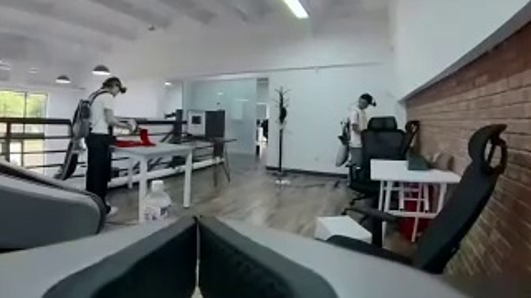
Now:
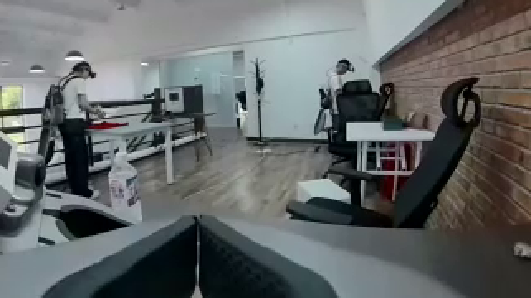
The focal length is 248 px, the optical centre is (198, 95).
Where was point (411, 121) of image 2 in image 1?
[436, 162]
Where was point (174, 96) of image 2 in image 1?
[197, 120]
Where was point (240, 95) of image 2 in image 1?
[262, 122]
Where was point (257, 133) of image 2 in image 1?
[276, 162]
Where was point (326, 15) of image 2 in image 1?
[354, 48]
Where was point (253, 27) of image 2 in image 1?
[280, 55]
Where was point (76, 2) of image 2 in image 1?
[108, 19]
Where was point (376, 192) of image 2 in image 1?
[395, 232]
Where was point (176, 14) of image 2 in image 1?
[204, 38]
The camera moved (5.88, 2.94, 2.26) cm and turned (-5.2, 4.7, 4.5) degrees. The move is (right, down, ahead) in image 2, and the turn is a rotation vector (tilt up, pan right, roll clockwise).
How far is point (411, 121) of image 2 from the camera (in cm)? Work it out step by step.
Same point in image 1: (436, 162)
Lens distortion: too large to triangulate
Depth ≈ 152.5 cm
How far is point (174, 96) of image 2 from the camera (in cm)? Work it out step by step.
Same point in image 1: (197, 120)
Lens distortion: small
Corrected for the turn = (197, 120) rotated by (5.2, -4.7, -4.5) degrees = (178, 98)
Parallax in x = 178 − 174 = 4 px, too small to triangulate
Depth ≈ 426.3 cm
